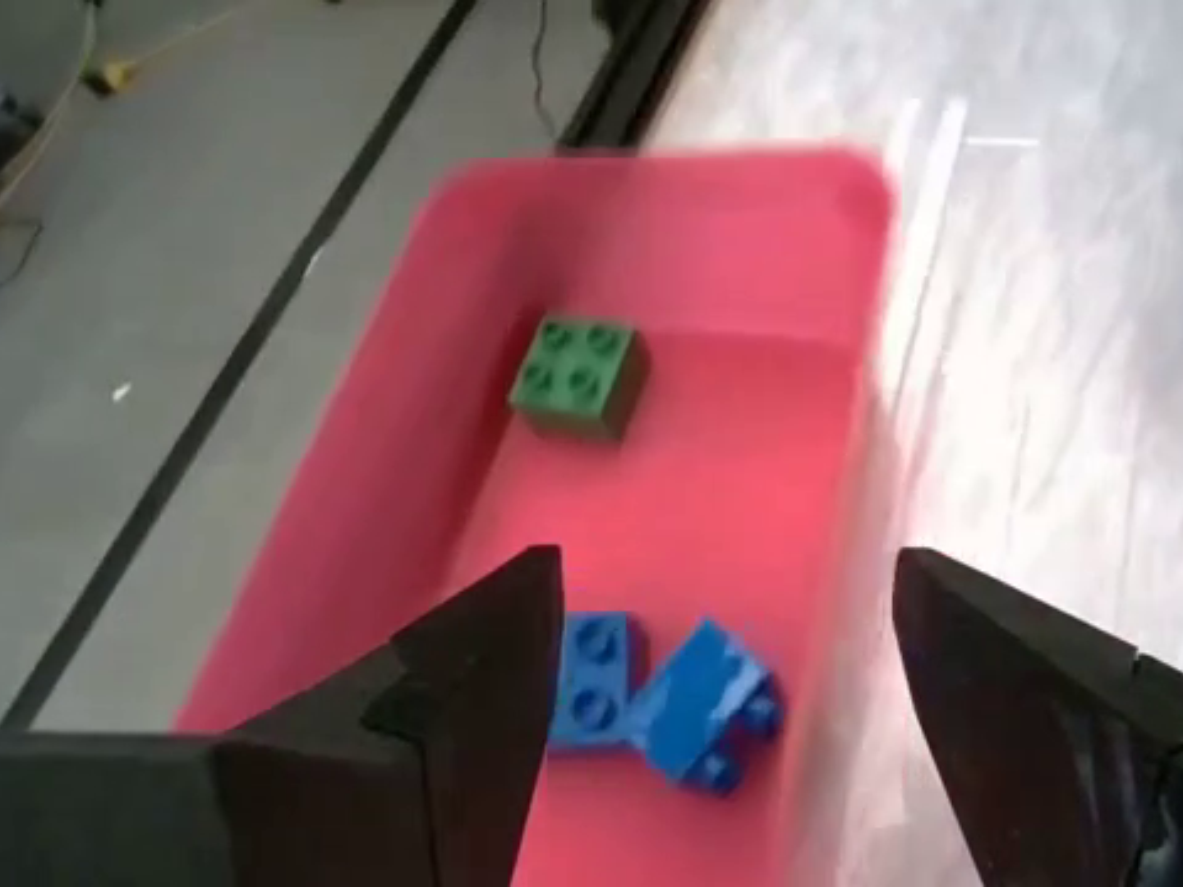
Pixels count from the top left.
Tell me if the blue square block at (706, 705) would slide into a 50 millimeters opening without touching the sides. Write 1 for yes and 0 for no.
1

